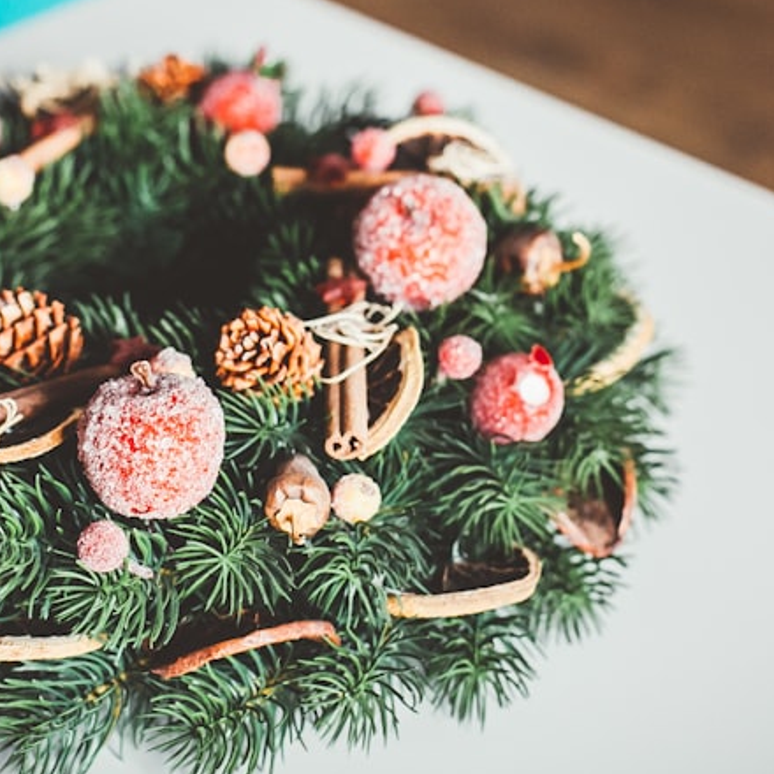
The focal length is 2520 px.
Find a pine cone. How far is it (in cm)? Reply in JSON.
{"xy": [25, 333], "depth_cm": 85.2}
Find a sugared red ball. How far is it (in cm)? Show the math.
Pixel: (152, 442)
Opposite edges: (131, 516), (171, 372)
Span in pixels = √((171 - 131)² + (516 - 372)²) = 149 px
Physical span ≈ 4.7 cm
Distance from the camera = focal length × physical span / span in pixels = 2520 × 4.7 / 149 = 79.5 cm
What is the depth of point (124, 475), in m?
0.790
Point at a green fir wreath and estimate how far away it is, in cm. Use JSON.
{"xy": [143, 423], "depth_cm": 79.0}
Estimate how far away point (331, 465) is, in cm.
83.3
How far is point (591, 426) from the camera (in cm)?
88.1
